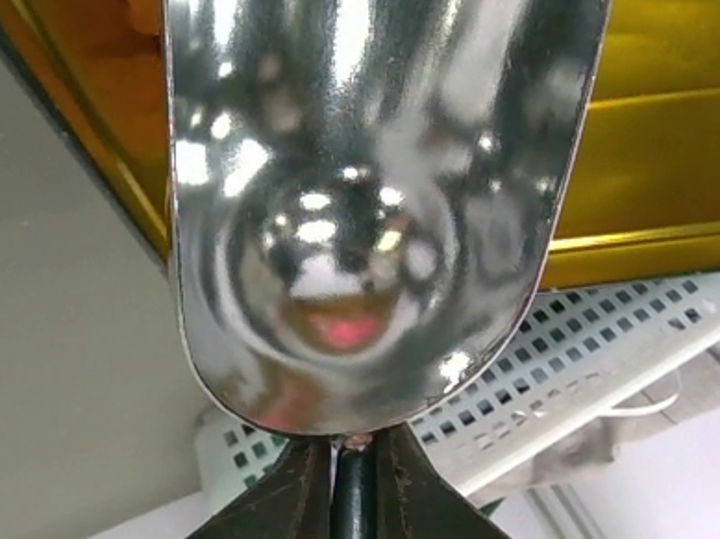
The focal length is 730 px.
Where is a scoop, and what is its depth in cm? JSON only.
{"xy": [385, 41], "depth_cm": 9.8}
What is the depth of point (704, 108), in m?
0.194
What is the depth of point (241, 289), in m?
0.108
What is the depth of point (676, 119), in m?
0.195
